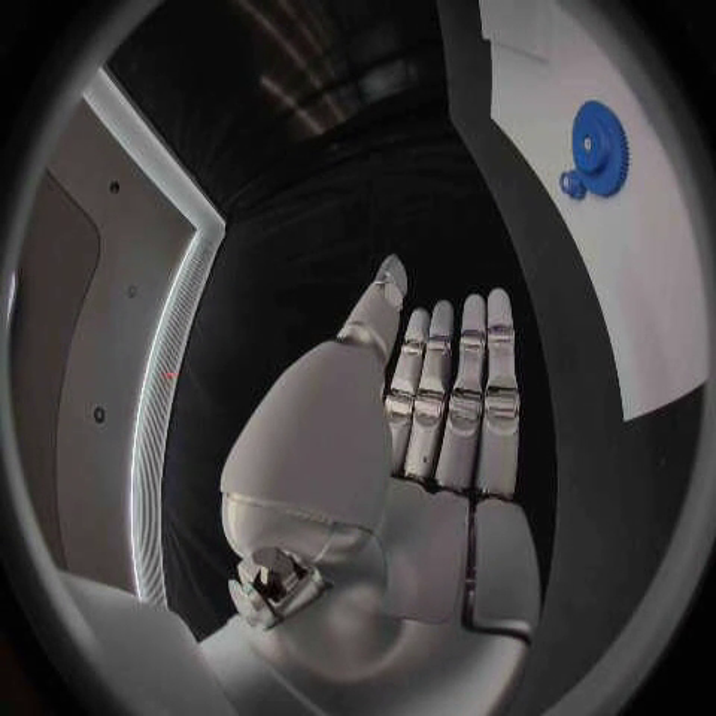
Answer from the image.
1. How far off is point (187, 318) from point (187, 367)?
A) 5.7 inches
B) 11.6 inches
B)
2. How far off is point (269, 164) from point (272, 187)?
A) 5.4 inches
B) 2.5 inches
A)
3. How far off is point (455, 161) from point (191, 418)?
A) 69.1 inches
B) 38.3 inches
A)
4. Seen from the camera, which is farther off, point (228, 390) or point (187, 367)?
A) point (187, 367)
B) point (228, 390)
A)
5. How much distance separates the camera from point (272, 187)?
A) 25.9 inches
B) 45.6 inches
B)
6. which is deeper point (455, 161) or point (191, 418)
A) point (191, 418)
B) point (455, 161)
A)
